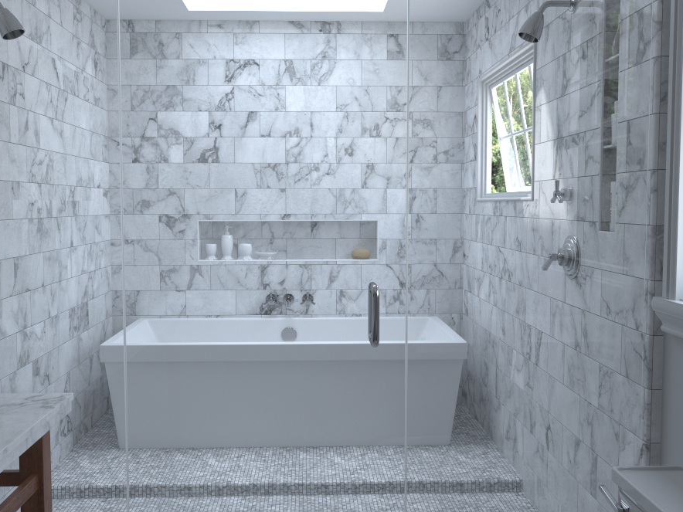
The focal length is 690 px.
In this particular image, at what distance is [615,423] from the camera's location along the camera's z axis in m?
4.38

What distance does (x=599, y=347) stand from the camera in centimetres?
460

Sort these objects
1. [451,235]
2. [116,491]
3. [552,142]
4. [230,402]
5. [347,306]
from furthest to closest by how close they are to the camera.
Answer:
[451,235]
[347,306]
[552,142]
[230,402]
[116,491]

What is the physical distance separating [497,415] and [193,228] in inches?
120

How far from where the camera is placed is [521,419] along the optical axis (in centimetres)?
499

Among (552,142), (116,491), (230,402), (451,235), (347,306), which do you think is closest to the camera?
(116,491)

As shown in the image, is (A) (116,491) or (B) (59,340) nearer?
(A) (116,491)

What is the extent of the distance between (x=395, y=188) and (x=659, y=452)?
4563mm

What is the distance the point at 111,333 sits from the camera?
232 inches

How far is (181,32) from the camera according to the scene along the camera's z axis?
22.3ft

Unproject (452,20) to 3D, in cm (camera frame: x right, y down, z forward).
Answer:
(114, -243, 706)

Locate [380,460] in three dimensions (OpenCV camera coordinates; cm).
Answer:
(27, 143, 481)

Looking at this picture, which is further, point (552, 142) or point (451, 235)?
point (451, 235)

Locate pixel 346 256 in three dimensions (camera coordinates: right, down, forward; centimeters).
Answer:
(5, 0, 624)

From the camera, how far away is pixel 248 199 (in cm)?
625

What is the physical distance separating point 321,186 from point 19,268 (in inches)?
105

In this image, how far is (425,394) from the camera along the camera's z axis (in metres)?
5.18

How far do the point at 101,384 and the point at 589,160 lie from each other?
4247 millimetres

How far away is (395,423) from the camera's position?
16.7ft

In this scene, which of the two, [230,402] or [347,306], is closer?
[230,402]

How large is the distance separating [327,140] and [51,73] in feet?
8.26

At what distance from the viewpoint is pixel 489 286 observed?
18.9 feet

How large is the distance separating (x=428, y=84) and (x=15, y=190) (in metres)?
3.95
